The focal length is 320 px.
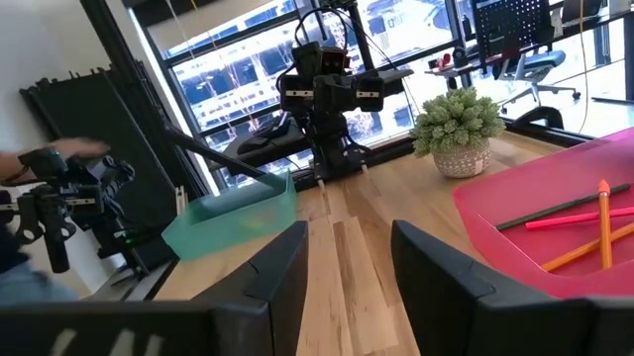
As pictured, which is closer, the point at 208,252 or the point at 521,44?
the point at 208,252

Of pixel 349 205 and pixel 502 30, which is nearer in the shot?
pixel 349 205

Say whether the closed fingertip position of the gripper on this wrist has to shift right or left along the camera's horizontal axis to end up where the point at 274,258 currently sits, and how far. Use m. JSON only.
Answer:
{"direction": "left", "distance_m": 0.022}

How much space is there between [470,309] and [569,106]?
3.96 metres

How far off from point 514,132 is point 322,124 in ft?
1.32

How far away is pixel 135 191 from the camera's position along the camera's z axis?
2.93 meters

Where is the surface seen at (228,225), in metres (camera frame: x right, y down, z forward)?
(-0.179, 0.087, 0.606)

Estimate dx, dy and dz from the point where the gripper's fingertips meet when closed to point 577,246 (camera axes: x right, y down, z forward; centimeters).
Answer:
(24.7, 5.0, 21.5)

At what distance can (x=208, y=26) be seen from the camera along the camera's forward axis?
3431 millimetres

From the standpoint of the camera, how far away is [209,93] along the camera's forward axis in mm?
3499

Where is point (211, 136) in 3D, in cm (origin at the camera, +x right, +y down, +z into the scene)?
(-126.0, -48.5, 361.9)

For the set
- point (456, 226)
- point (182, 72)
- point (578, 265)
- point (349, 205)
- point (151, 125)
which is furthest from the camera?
point (182, 72)

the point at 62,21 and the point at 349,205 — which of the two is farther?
the point at 62,21

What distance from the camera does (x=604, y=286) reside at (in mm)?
211

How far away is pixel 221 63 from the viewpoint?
3434 millimetres

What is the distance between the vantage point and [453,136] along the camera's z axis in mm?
501

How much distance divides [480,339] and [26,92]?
3474 millimetres

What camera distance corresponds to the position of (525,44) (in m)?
2.50

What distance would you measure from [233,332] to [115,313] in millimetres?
14

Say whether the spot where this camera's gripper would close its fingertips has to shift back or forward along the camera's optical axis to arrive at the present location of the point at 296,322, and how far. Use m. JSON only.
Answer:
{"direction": "back", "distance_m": 0.025}

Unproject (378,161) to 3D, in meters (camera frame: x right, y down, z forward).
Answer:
(0.132, -0.043, 0.767)

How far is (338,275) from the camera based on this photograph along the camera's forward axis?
41.2 cm

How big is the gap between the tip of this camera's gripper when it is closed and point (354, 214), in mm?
463

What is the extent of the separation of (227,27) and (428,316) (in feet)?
12.66

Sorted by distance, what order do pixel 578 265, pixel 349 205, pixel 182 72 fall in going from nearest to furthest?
1. pixel 578 265
2. pixel 349 205
3. pixel 182 72

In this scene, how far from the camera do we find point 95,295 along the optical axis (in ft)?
9.37

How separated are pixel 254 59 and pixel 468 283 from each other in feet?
12.11
